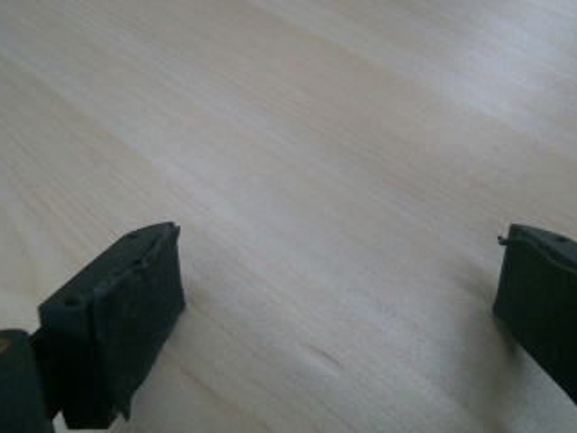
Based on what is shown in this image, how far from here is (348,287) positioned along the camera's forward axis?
0.345ft

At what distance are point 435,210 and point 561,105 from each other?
2.60 inches

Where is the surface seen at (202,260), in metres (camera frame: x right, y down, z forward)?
(-0.024, 0.012, 0.110)

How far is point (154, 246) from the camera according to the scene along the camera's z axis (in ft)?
0.257

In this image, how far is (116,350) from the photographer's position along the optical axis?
64 mm

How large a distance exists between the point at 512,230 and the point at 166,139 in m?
0.105

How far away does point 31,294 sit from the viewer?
10.7 cm

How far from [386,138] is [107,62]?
10.8 centimetres

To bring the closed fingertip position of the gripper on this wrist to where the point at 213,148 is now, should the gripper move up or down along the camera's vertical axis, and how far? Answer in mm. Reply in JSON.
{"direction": "up", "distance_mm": 28}

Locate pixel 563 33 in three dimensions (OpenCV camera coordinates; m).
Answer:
(0.109, -0.073, 0.150)

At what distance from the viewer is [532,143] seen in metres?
0.126

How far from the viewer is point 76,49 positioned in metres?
0.153

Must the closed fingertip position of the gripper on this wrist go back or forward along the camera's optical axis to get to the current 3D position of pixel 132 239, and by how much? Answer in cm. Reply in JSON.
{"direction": "back", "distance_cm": 3.1}

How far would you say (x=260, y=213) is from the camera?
11.7cm

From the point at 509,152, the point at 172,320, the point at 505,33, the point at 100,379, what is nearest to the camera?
the point at 100,379

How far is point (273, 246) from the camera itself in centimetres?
11.2

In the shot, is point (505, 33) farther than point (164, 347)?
Yes

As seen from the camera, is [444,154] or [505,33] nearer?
[444,154]

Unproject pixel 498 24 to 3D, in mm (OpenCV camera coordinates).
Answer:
(84, -77, 153)

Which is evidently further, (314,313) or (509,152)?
(509,152)

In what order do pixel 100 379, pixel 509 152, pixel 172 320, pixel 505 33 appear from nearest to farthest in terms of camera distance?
1. pixel 100 379
2. pixel 172 320
3. pixel 509 152
4. pixel 505 33

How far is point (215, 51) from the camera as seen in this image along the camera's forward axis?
0.150m

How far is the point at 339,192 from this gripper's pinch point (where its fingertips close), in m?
0.016

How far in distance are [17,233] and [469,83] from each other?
0.510 feet

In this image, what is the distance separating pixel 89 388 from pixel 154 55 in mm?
127

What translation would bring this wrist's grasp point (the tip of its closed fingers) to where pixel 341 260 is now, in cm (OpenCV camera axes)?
(0.2, 0.6, -0.3)
